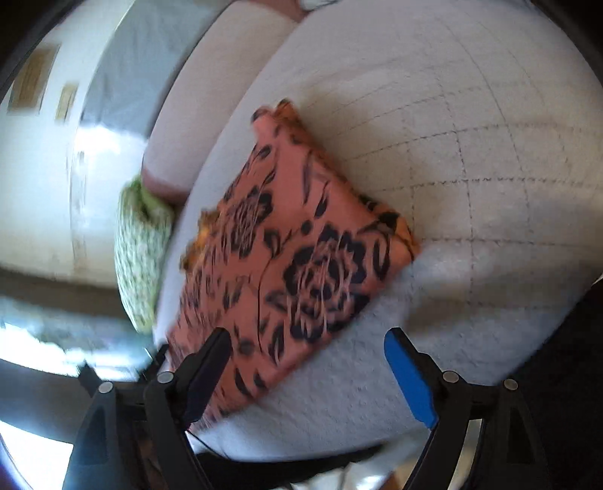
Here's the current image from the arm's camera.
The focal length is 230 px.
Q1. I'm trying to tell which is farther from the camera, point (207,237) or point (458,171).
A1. Point (207,237)

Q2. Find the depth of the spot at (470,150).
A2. 0.101 m

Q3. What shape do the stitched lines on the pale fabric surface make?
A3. They make a grid of roughly square shapes.

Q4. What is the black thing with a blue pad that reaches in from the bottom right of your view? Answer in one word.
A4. Gripper

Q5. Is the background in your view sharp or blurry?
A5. The background is blurry, especially towards the left side.

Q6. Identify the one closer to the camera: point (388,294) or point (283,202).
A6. Point (388,294)

